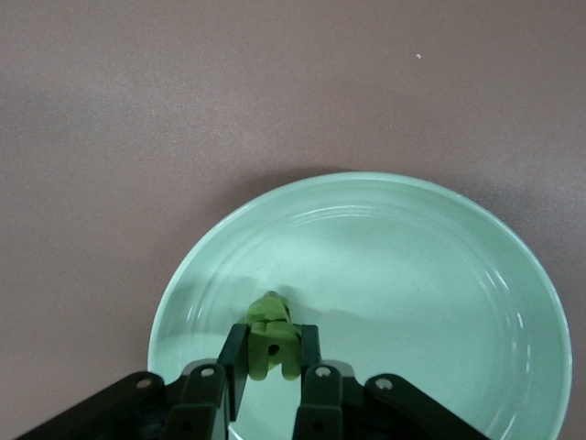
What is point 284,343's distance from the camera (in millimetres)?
152

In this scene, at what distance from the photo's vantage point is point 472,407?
0.191 meters

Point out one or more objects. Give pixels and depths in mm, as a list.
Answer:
- green letter (272, 335): 152 mm

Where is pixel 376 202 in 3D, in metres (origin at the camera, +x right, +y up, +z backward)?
(0.038, 0.010, -0.169)

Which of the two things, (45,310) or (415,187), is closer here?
(415,187)

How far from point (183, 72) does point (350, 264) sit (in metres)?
0.127

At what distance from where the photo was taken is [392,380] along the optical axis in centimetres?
11.0

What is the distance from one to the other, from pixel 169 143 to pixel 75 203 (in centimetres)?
6.0

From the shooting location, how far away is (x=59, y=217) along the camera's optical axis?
0.187 metres

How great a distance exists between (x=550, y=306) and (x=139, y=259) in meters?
0.203

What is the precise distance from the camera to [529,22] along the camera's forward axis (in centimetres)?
16.7

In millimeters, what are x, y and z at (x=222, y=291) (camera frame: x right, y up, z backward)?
(-38, -34, -182)

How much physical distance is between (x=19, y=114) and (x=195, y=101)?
0.297ft

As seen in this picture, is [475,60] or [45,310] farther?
[45,310]

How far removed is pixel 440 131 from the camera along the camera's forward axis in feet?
0.576

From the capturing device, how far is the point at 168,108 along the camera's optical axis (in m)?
0.177

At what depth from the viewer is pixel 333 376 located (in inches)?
4.56
